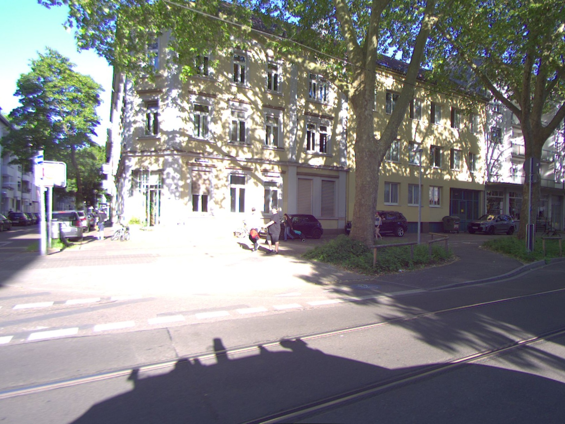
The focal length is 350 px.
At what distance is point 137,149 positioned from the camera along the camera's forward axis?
20.5 metres

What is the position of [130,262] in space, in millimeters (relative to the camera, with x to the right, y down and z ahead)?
(-4364, 1399, 10375)

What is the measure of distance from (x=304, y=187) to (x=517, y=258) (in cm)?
1465

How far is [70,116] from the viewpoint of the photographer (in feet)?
99.2

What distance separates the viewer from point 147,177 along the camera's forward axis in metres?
20.3

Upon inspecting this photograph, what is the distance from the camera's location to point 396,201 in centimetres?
2772

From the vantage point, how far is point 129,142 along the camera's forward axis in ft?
68.5

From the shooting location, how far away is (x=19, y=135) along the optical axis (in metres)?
27.9

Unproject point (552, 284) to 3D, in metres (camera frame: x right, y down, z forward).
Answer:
(6.17, 1.59, 7.52)

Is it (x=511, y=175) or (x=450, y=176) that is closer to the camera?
(x=450, y=176)

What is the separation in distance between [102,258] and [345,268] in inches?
290

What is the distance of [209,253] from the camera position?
12.8 m

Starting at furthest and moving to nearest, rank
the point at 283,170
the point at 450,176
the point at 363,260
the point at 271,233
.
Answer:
the point at 450,176 > the point at 283,170 > the point at 271,233 > the point at 363,260

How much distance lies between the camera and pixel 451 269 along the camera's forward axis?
951cm

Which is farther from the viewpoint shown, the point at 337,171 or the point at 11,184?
the point at 11,184

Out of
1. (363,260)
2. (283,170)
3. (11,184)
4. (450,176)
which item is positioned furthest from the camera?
(11,184)

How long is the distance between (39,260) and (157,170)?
10.7m

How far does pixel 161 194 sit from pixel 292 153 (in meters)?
8.60

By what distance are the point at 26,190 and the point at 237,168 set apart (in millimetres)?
51929

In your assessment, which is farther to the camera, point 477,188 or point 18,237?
point 477,188

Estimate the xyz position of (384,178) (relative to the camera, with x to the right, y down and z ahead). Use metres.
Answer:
(8.13, -2.57, 27.34)

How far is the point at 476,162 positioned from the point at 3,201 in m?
58.2

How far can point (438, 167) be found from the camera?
98.1ft
